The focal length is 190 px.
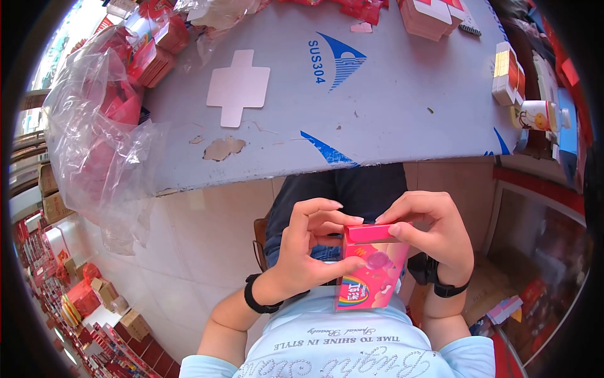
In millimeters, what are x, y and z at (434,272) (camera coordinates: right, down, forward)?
(189, 118, 216)

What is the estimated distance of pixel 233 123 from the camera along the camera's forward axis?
25.7 centimetres

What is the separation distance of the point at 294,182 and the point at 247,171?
0.165 meters

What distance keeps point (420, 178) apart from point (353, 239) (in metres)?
0.975

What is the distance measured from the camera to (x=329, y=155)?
0.869 ft

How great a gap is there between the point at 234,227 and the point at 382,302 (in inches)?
36.32

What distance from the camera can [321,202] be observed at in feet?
0.580

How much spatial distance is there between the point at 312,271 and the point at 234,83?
0.887 feet

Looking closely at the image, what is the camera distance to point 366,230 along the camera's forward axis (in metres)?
0.180

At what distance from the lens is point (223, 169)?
0.908 feet

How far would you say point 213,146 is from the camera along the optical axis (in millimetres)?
269

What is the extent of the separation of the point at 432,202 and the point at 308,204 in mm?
119

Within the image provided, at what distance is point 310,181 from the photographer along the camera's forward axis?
40.8 centimetres

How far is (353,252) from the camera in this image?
187mm

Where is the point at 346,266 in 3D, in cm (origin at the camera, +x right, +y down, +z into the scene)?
(4.2, 7.4, 17.8)

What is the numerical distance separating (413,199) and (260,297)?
22.1 cm

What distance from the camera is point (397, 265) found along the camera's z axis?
19.1 cm

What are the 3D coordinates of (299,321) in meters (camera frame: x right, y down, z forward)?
(-0.007, 0.169, 0.211)
